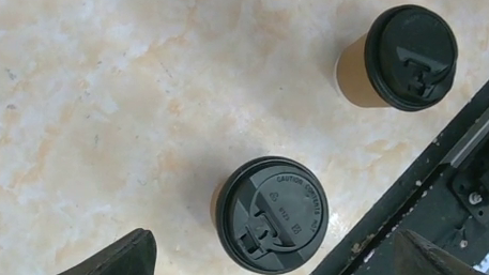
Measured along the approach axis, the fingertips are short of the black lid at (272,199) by one hundred twenty-nine millimetres.
